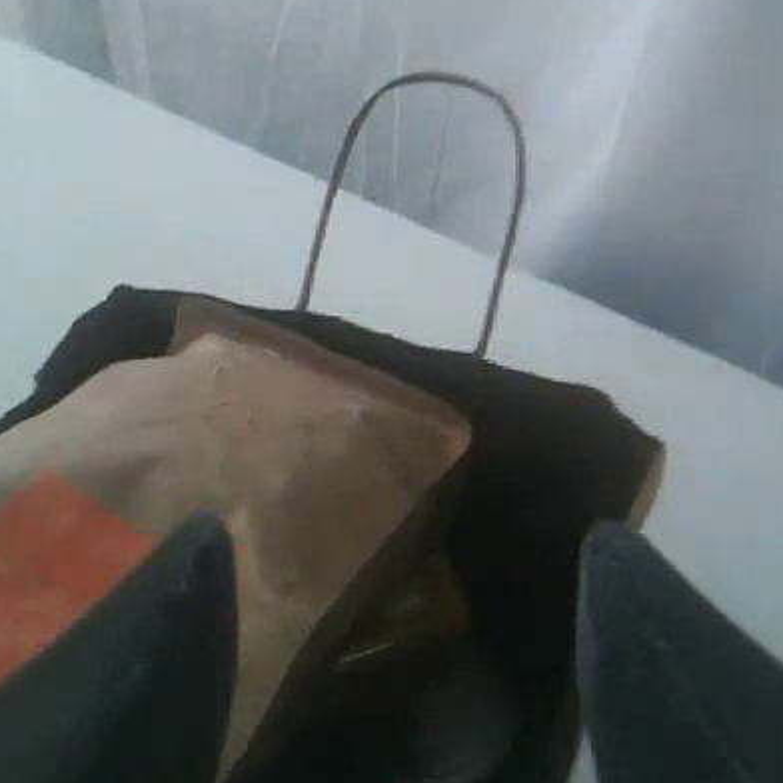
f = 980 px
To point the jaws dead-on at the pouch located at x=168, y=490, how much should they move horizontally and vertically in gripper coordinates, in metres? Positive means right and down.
[-0.067, 0.073]
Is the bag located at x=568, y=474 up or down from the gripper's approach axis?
down
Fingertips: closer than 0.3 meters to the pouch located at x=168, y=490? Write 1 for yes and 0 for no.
1
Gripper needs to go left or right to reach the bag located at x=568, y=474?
right
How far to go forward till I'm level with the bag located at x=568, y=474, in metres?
0.211
